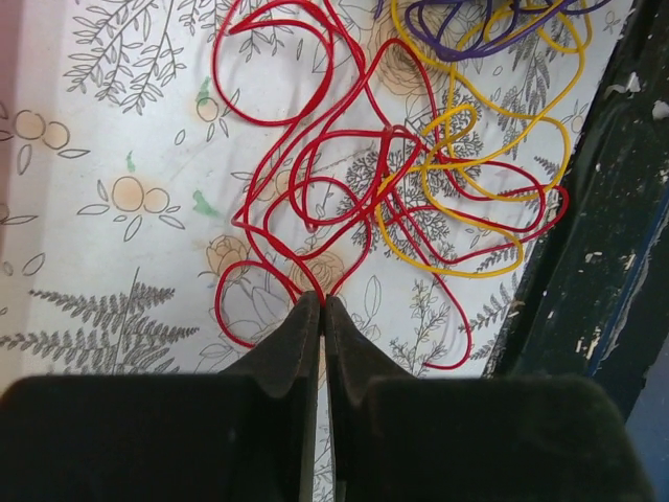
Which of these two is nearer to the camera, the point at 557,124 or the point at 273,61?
the point at 273,61

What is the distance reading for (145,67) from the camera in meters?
0.142

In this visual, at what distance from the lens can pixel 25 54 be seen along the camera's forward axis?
5.15 inches

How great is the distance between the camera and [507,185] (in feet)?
0.672

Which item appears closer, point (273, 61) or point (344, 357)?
point (344, 357)

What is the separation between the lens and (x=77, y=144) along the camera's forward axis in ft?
0.463

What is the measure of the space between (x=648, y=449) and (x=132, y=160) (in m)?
0.397

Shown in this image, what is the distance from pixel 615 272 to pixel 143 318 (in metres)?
0.267

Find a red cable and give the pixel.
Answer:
(389, 135)

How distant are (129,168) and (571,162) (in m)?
0.229

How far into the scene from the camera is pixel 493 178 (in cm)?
20.1

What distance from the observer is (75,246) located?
0.487 ft

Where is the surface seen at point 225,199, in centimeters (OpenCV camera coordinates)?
(-4.0, -2.2, 16.2)

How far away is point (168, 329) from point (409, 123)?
5.29 inches

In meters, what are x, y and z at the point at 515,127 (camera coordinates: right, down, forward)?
(0.092, -0.062, 0.198)

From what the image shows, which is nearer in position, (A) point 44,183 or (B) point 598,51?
(A) point 44,183

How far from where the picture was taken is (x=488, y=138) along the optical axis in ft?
0.639

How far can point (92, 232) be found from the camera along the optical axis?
0.489 feet
